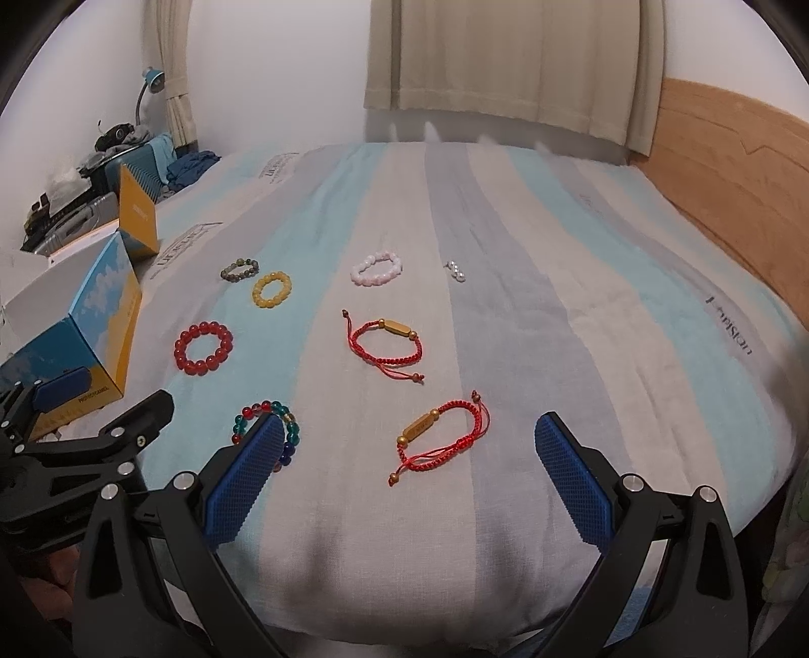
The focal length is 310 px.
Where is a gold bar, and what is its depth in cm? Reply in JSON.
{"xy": [417, 428], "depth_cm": 22.8}
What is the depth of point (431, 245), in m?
0.47
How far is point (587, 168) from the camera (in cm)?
95.7
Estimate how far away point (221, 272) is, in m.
0.39
